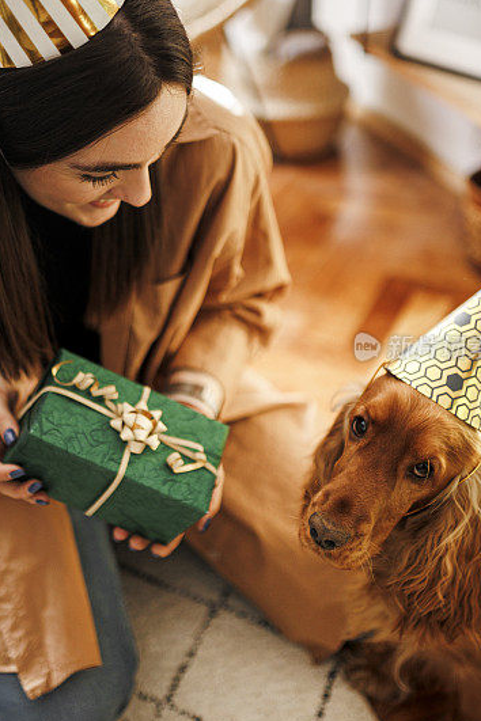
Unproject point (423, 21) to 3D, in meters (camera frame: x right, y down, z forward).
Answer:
(0.45, -0.84, 2.08)

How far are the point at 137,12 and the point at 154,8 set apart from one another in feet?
0.08

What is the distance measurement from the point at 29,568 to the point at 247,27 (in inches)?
77.4

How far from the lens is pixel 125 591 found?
1487 mm

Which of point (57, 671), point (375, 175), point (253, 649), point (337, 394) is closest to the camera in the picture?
point (337, 394)

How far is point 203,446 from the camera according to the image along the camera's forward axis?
40.4 inches

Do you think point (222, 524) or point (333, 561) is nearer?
point (333, 561)

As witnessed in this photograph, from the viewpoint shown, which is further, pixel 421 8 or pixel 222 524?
pixel 421 8

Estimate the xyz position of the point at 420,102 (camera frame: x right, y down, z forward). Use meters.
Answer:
(0.54, -0.77, 2.52)

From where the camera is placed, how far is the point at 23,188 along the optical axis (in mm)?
1011

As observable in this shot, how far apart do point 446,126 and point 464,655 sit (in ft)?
5.64

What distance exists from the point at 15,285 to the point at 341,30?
7.02 feet

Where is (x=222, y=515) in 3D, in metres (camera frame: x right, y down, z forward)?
(-0.03, 0.25, 1.38)

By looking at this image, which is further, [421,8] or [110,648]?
[421,8]

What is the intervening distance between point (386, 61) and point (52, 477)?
61.1 inches

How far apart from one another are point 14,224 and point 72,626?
0.58 meters

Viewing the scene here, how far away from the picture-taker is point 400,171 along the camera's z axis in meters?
2.55

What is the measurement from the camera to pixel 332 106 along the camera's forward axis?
8.18 ft

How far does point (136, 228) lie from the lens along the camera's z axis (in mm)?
1145

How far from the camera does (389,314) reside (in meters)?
2.03

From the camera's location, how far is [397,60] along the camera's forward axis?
6.99 ft

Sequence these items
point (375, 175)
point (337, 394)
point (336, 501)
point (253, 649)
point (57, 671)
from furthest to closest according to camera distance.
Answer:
point (375, 175), point (253, 649), point (57, 671), point (337, 394), point (336, 501)

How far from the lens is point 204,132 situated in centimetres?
115
